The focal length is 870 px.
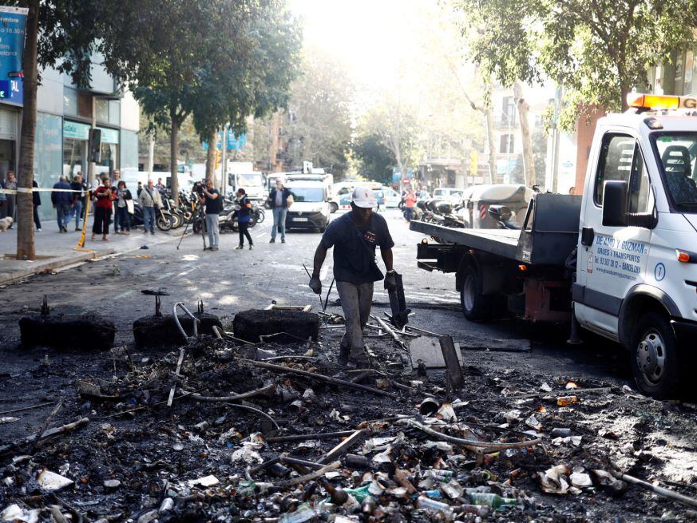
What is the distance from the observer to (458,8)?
715 inches

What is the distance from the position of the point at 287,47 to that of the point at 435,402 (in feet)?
91.2

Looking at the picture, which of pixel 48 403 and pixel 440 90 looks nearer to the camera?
pixel 48 403

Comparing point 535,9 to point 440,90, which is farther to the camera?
point 440,90

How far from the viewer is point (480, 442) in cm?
556

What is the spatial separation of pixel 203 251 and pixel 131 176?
57.0 feet

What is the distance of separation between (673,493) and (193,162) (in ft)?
232

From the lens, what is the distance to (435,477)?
514cm

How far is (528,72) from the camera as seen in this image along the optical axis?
17.9 metres

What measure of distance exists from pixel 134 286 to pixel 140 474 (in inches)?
379

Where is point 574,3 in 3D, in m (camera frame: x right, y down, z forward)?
(4.32, -4.93, 16.44)

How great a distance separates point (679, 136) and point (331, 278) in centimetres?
932

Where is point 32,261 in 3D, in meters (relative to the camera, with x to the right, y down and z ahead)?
(-6.22, 0.00, 17.30)

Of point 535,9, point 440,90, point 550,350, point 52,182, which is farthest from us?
point 440,90

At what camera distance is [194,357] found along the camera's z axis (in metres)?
8.04

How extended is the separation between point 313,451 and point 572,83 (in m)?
14.2

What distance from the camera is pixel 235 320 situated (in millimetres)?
9266

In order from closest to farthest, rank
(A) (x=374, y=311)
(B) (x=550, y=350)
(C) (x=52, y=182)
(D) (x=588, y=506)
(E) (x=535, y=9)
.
(D) (x=588, y=506) < (B) (x=550, y=350) < (A) (x=374, y=311) < (E) (x=535, y=9) < (C) (x=52, y=182)

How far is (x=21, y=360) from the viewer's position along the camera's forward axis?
847cm

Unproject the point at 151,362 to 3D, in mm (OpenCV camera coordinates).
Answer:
(-1848, 951, 8202)

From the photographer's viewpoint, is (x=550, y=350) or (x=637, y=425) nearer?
(x=637, y=425)

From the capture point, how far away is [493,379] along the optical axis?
769cm

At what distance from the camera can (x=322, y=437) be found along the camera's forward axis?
5.91m
